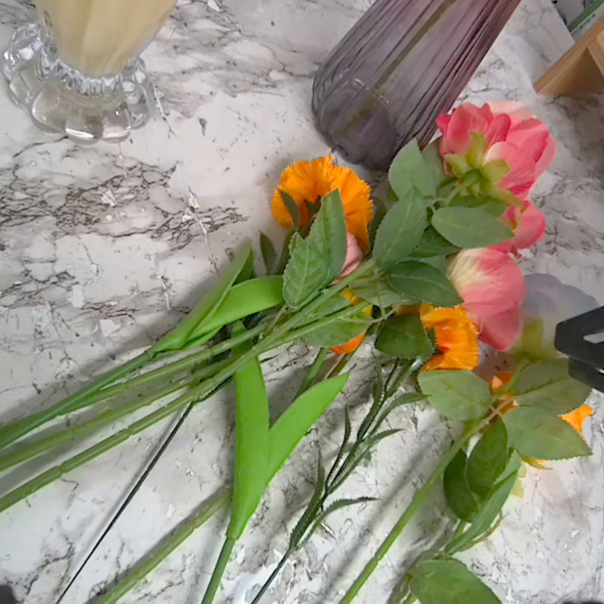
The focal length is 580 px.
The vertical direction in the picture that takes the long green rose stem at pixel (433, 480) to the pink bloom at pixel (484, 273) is up.
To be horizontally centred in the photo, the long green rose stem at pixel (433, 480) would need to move left.
